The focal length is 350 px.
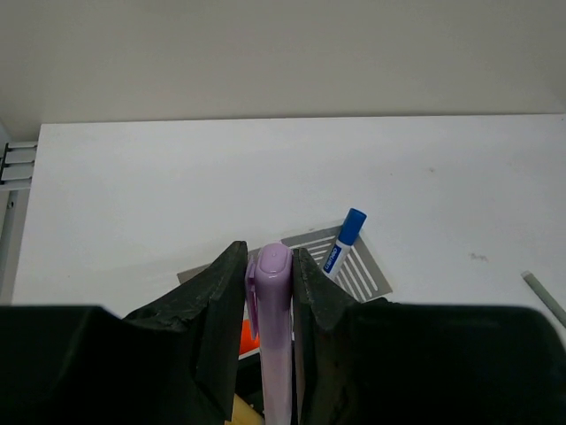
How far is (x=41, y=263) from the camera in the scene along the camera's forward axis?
35.0cm

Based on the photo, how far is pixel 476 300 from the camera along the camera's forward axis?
428 millimetres

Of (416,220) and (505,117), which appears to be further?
(505,117)

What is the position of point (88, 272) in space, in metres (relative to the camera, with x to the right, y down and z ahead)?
(-0.200, 0.058, 0.355)

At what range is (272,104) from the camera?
0.560 m

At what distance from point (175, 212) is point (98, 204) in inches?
3.50

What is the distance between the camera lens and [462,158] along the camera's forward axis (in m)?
0.616

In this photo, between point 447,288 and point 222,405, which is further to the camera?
point 447,288

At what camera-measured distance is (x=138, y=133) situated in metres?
0.496

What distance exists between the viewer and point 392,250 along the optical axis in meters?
0.453

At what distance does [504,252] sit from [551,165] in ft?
1.012

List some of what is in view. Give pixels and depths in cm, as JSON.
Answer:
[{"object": "blue-capped pen", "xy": [345, 241], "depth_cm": 31.3}, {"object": "purple highlighter", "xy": [272, 345], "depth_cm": 14.2}, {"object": "orange highlighter", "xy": [243, 413], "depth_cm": 23.5}]

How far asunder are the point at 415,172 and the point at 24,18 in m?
0.551

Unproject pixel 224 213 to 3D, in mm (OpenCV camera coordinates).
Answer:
(-74, -2, 436)

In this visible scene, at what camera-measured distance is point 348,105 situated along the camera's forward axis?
0.609m

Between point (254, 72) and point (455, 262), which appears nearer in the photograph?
point (455, 262)

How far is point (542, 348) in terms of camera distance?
31 millimetres

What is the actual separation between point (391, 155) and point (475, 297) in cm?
25.9
